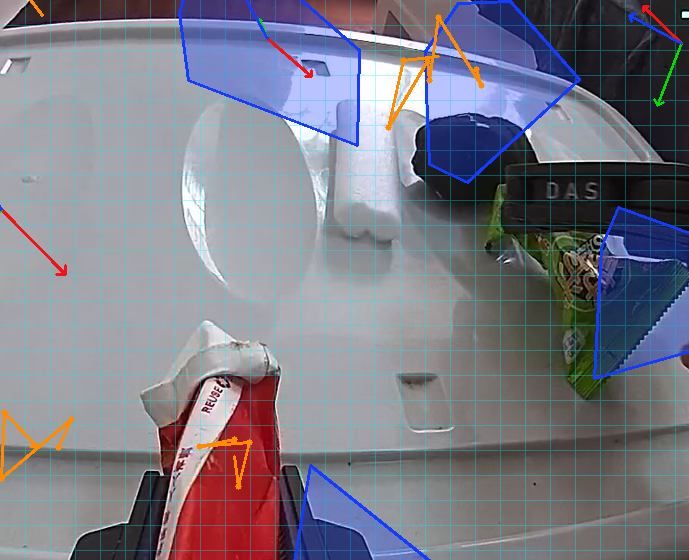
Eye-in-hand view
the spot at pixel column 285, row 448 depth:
179 millimeters
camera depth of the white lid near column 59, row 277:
209 millimeters
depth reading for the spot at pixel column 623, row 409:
231 millimeters
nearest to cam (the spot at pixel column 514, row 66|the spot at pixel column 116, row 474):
The spot at pixel column 116, row 474
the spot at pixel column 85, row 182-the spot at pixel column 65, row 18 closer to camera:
The spot at pixel column 85, row 182
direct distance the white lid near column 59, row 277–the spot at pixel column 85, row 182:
70 millimeters
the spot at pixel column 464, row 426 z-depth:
204 millimeters
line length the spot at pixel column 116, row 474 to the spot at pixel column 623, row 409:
220 millimeters
